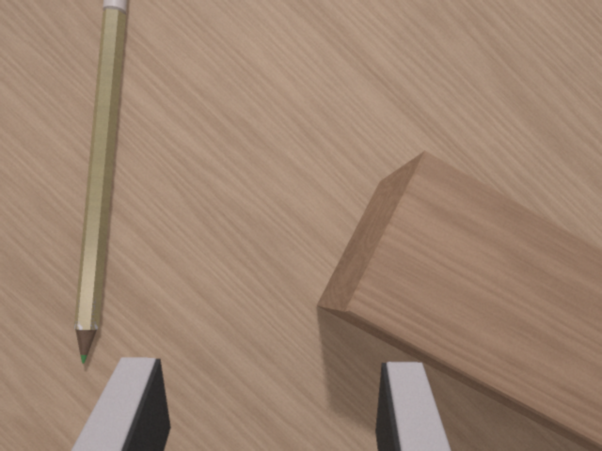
Point (84,257) has a depth from the camera of 0.177 m.
The distance from point (65,156) to the block at (479,294) is 0.141 m.
The distance between the lens and the block at (479,294) is 0.152 m.
The distance from the pencil at (100,175) to point (76,201) is 0.014 m.
Along the camera's viewing axis, the pencil at (100,175) is 0.181 m out.
In this image, the depth of point (65,156) is roughly 0.187 m.
